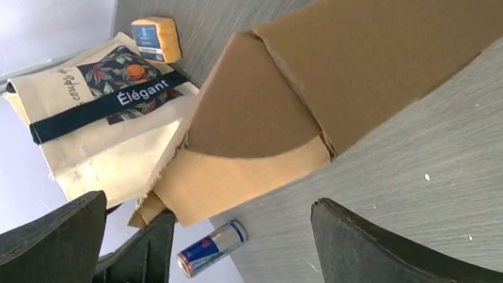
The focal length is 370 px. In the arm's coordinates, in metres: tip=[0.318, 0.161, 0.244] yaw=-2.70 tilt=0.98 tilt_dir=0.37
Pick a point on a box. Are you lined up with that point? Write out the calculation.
Box: pixel (300, 86)
Spot straight below the gripper: (501, 47)
Gap right in the picture ≈ -0.005 m
Gap up in the picture ≈ 0.036 m (measured in the arm's xy plane; from this camera angle, the point appears below the landing spot)
Picture right, in the arm's axes = (cos(yaw), sin(yaw)) = (cos(-2.70), sin(-2.70)) = (-0.904, -0.427)
Picture up, in the arm's axes = (-sin(yaw), cos(yaw)) = (0.427, -0.904)
Move = gap right * picture right + gap up * picture up = -0.005 * (-0.904, -0.427) + 0.036 * (0.427, -0.904) = (0.020, -0.030) m
Goal = tip + move = (0.318, 0.161) + (0.020, -0.030) = (0.338, 0.131) m
Length of the move = sqrt(0.020^2 + (-0.030)^2) = 0.036 m
Lined up (within 0.02 m)? 0.036 >= 0.02, so no
